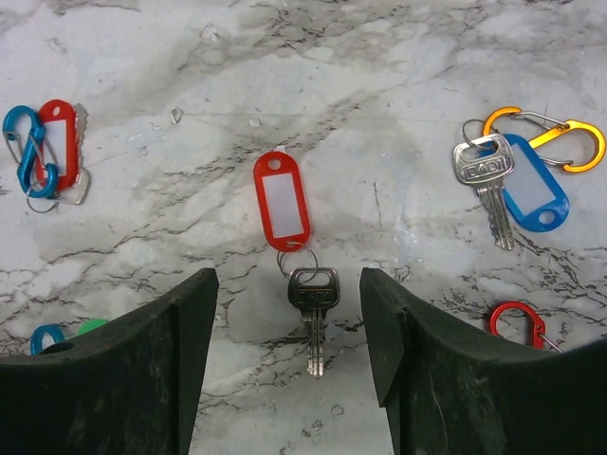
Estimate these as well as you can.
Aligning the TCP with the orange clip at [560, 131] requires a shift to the right.
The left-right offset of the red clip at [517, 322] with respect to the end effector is 103mm right.
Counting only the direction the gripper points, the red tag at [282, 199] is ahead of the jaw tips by 43mm.
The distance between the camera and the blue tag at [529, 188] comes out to 165mm.
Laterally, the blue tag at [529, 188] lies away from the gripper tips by 108mm right.
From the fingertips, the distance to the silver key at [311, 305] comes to 35mm.
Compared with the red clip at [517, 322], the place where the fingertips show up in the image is higher.
